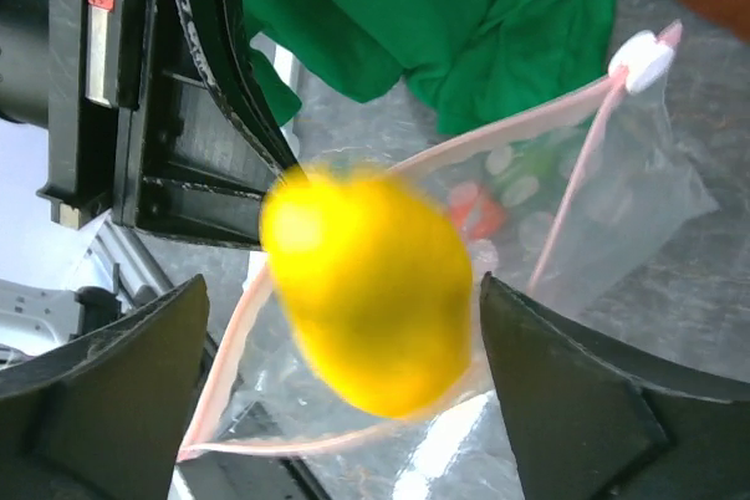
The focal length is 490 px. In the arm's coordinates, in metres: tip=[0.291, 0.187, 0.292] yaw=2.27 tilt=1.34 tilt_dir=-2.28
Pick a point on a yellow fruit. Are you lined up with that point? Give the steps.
Yellow fruit: at (371, 290)
Spot straight below the gripper: (343, 290)
Error right in the image ~ 0.009 m
Error up in the image ~ -0.001 m
Image right, in the arm's axes = (cos(yaw), sin(yaw)) = (cos(2.27), sin(2.27)) = (-0.644, 0.765)
Image up, in the arm's axes = (-sin(yaw), cos(yaw)) = (-0.765, -0.644)
Move = error right * image right + error up * image up = 0.009 * (-0.644, 0.765) + (-0.001) * (-0.765, -0.644) = (-0.005, 0.008) m
New position = tip + move = (0.291, 0.187) + (-0.005, 0.008) = (0.286, 0.195) m
Length of the move = sqrt((-0.005)**2 + 0.008**2) = 0.009 m
Lined up (within 0.02 m)? 0.009 < 0.02, so yes
